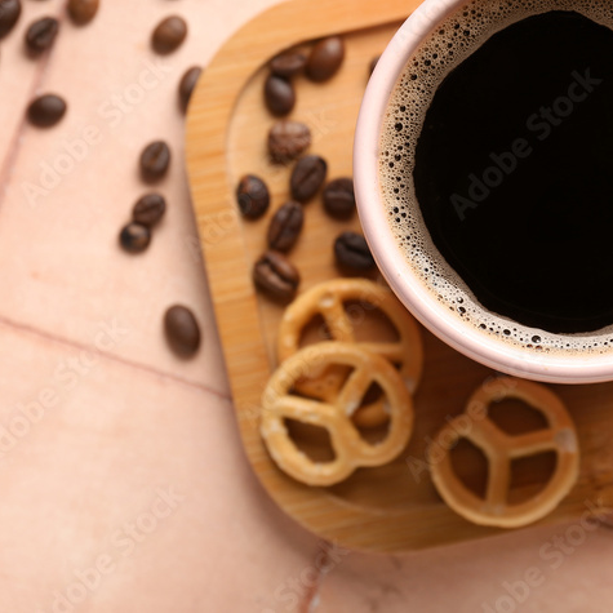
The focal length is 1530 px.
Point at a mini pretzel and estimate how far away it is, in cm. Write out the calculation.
Position in the image: (333, 413)
Endpoints: (260, 432), (408, 392)
Span in pixels = sqrt((408 - 260)**2 + (432 - 392)**2) = 153 px
Actual span ~ 3.7 cm
Depth = focal length * actual span / span in pixels = 1530 * 3.7 / 153 = 37.0 cm
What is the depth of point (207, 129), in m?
0.38
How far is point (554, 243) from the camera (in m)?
0.32
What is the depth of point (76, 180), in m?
0.41
